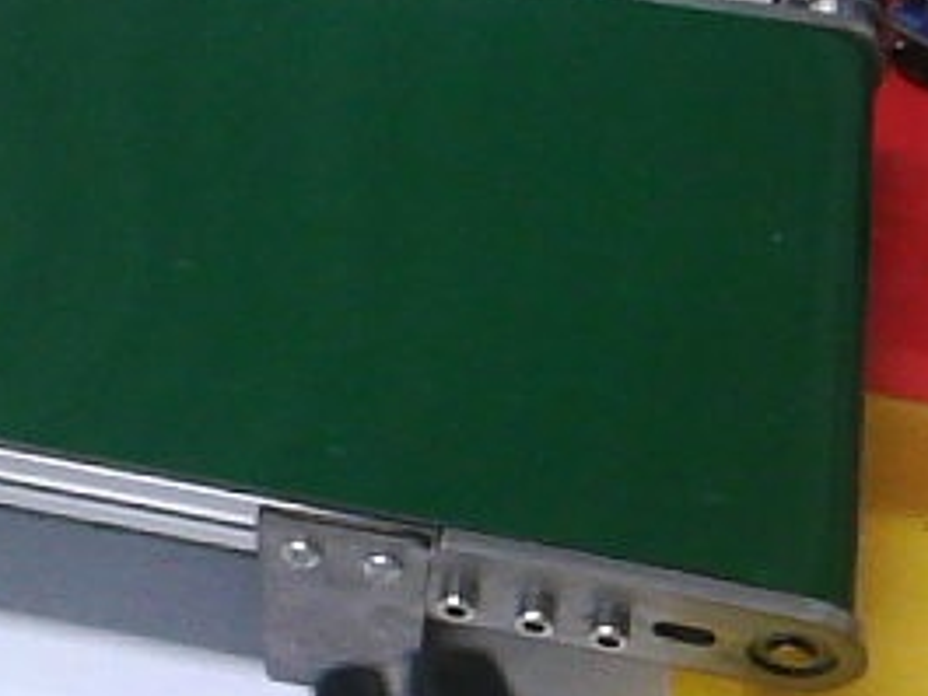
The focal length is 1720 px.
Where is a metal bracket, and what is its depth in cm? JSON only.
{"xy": [358, 592], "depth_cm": 33.6}
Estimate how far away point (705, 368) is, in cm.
34.1
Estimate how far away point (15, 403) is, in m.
0.33
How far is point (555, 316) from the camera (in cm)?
34.8
